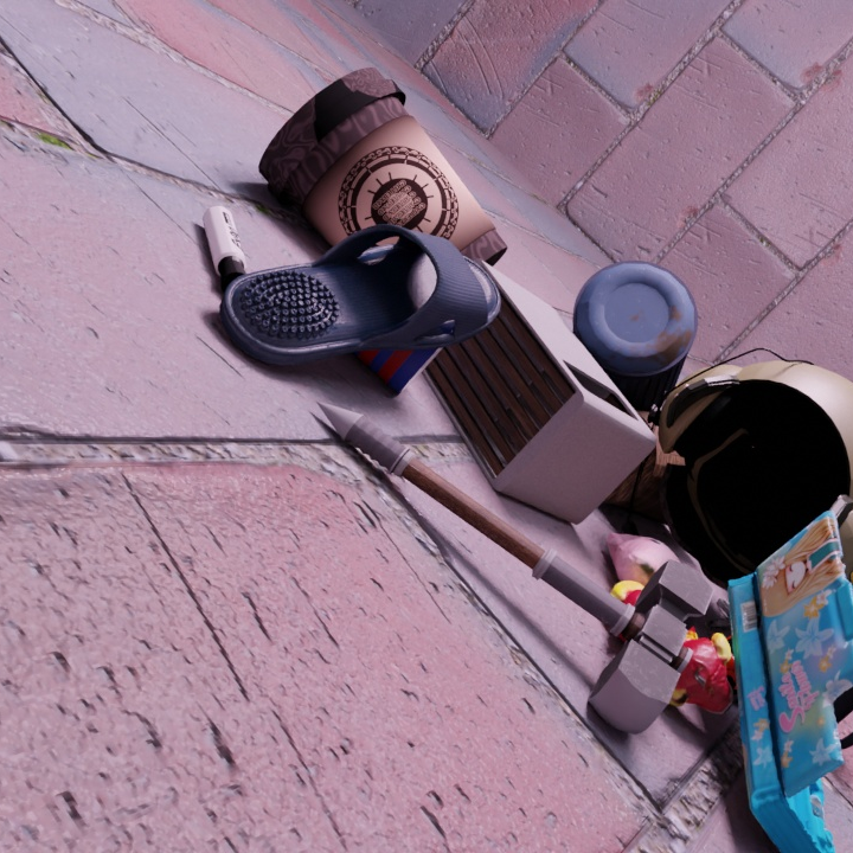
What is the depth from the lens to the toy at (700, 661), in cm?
87.1
